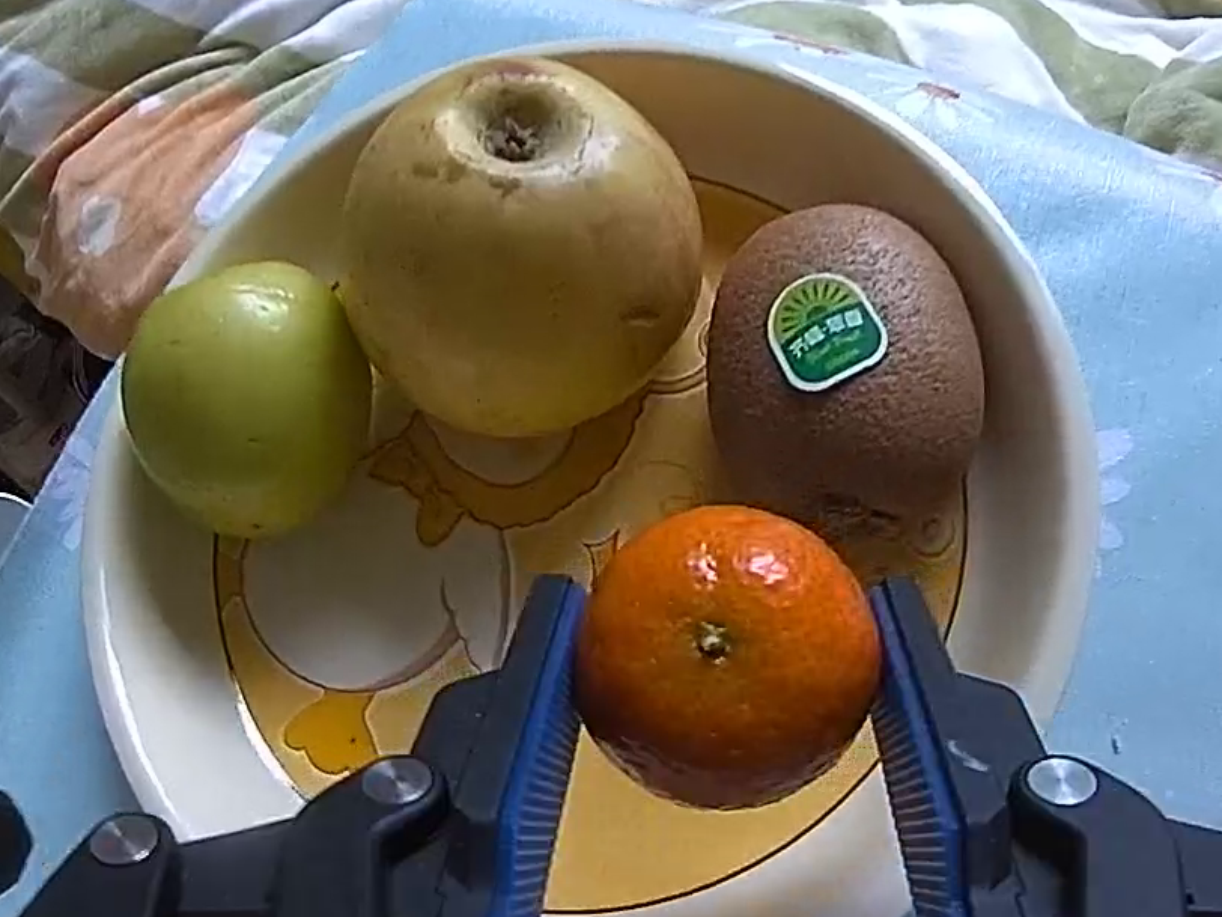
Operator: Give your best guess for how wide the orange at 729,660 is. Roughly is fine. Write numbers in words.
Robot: three centimetres
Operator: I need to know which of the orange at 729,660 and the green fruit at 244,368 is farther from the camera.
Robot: the green fruit
